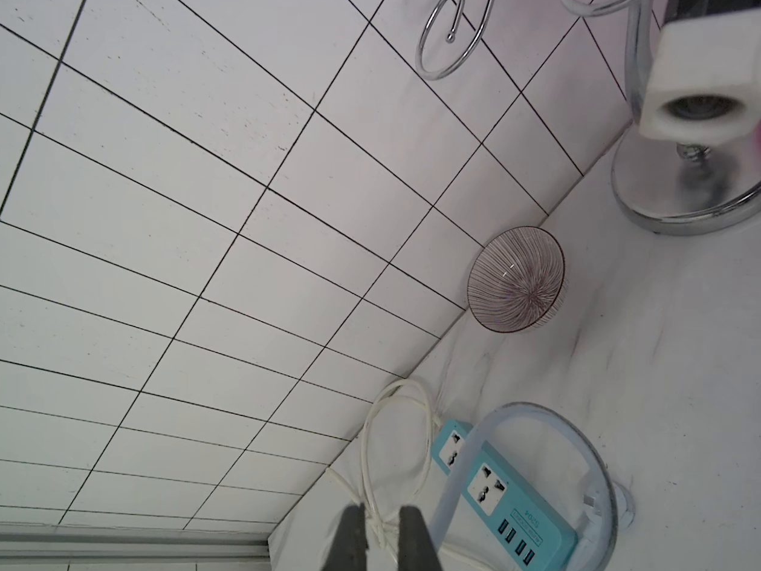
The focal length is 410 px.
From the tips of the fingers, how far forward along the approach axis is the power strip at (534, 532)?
6 in more.
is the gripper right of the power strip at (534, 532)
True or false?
False
